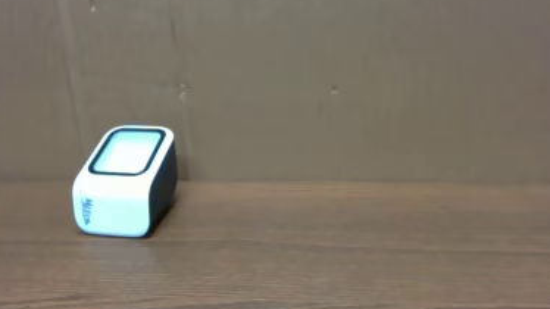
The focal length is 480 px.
foreground pick, point 418,186 vs point 77,286 = Point 77,286
camera-to-point 102,33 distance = 60.2 cm
point 102,33–point 418,186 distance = 44.5 cm
point 143,6 depth value = 58.9 cm
lens-to-point 340,221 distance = 53.4 cm
sensor-to-point 161,41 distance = 60.1 cm
3D dist point 77,286 to point 284,227 = 22.1 cm
